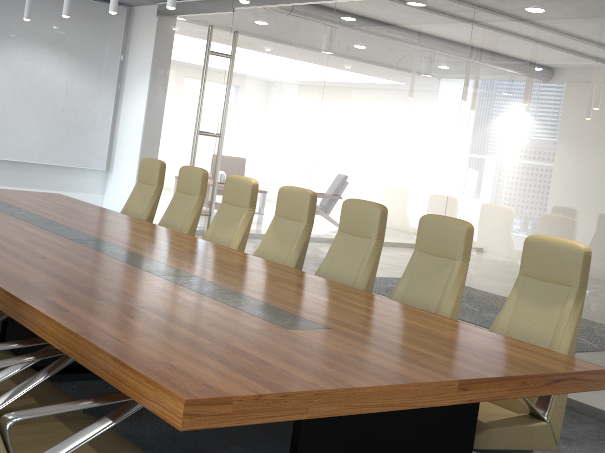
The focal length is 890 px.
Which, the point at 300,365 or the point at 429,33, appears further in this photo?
the point at 429,33

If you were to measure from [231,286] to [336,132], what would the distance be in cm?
467

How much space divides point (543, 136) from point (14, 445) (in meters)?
5.23

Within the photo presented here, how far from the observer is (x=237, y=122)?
427 inches

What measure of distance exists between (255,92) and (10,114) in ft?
13.0

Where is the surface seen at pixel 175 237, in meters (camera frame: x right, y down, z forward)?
(-0.98, 0.08, 6.86)

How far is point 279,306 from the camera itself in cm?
457

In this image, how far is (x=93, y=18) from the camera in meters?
12.8

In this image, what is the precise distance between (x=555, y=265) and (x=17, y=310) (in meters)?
3.00

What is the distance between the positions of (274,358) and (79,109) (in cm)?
1026

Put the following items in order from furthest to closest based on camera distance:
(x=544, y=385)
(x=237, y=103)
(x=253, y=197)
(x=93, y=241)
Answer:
(x=237, y=103)
(x=253, y=197)
(x=93, y=241)
(x=544, y=385)

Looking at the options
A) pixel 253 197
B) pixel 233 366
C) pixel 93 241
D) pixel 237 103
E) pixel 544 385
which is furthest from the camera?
pixel 237 103

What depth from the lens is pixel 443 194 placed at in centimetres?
816

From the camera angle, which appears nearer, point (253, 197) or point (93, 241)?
point (93, 241)

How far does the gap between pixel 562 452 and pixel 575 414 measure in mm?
1086

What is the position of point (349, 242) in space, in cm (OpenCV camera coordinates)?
(34, 11, 644)

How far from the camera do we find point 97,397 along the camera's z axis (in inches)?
127

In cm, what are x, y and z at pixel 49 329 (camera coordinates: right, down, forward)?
(-102, 41, 358)

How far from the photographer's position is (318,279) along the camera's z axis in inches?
225

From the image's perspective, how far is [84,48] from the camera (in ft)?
42.1

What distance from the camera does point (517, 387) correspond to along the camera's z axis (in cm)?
378

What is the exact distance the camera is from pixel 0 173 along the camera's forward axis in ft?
41.3
